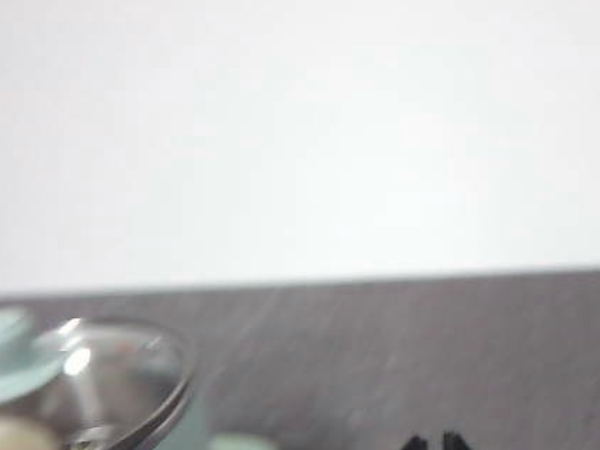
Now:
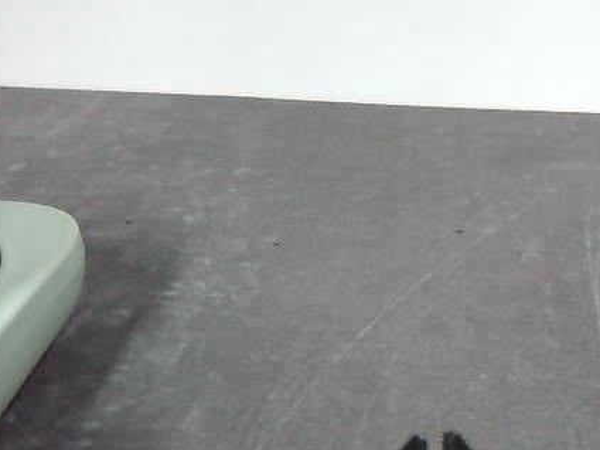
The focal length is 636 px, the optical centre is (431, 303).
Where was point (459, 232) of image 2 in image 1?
[590, 419]
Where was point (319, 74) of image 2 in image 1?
[453, 253]
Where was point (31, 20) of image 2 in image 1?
[222, 234]
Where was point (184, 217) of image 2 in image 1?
[351, 416]
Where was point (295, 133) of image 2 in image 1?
[435, 314]
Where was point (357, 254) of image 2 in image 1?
[498, 449]
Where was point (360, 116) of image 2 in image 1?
[491, 288]
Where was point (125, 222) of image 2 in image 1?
[304, 425]
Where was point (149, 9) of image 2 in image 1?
[313, 217]
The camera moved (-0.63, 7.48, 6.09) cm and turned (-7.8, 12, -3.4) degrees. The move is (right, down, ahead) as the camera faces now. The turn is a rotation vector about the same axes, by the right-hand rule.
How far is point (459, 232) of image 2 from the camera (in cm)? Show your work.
Same point in image 1: (590, 419)
Lens distortion: small
Corrected for the turn = (590, 419) rotated by (7.8, -12, 3.4) degrees = (448, 334)
Disparity in y = 334 - 232 = 102 px
Pixels from centre = 334 - 303 = 31 px
Depth = (focal length · move down - pixels from centre · move ahead) / disparity = (636 · 7.48 - 31 · 6.09) / 102 = (4757.28 - 188.79) / 102 = 4568.49 / 102 = 44.8 cm
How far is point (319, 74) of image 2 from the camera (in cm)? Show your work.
Same point in image 1: (453, 253)
Lens distortion: small
Corrected for the turn = (453, 253) rotated by (7.8, -12, 3.4) degrees = (323, 160)
Disparity in y = 160 - 74 = 86 px
Pixels from centre = 160 - 303 = -143 px
Depth = (focal length · move down - pixels from centre · move ahead) / disparity = (636 · 7.48 - (-143) · 6.09) / 86 = (4757.28 - (-870.87)) / 86 = 5628.15 / 86 = 65.4 cm
